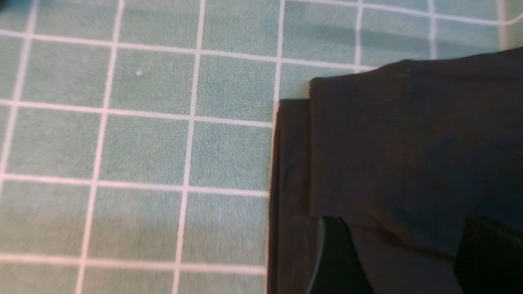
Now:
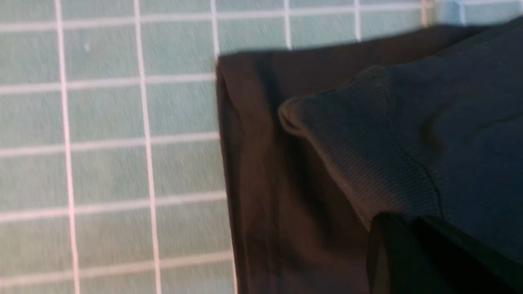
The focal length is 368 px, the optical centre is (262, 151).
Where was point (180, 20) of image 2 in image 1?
[243, 59]
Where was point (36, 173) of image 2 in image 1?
[55, 201]
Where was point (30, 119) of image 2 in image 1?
[62, 140]
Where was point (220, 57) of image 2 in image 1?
[279, 105]
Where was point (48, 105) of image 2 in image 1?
[85, 128]
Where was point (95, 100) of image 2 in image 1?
[137, 130]
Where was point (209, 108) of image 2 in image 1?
[259, 158]
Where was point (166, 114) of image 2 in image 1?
[210, 157]
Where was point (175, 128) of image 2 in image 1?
[218, 174]
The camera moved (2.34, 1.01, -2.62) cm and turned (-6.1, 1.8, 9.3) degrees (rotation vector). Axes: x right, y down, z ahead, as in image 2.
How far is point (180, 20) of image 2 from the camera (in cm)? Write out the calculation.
Match in image 1: (243, 59)
Lens distortion: small
With the camera's turn undone = (243, 59) rotated by (6.1, -1.8, -9.3) degrees = (212, 21)
Shift in x = 212 - 180 = 32 px
Pixels from centre = 212 - 262 = -50 px
Depth = (focal length * move right - pixels from centre * move ahead) / shift = (368 * 2.34 - (-50) * (-2.62)) / 32 = (861.12 - 131) / 32 = 730.12 / 32 = 22.8 cm
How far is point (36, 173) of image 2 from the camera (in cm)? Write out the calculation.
Match in image 1: (55, 201)
Lens distortion: small
With the camera's turn undone = (55, 201) rotated by (6.1, -1.8, -9.3) degrees = (50, 196)
Shift in y = 196 - 173 = 23 px
Pixels from centre = 196 - 151 = 45 px
Depth = (focal length * move down - pixels from centre * move ahead) / shift = (368 * 1.01 - 45 * (-2.62)) / 23 = (371.68 - (-117.9)) / 23 = 489.58 / 23 = 21.3 cm
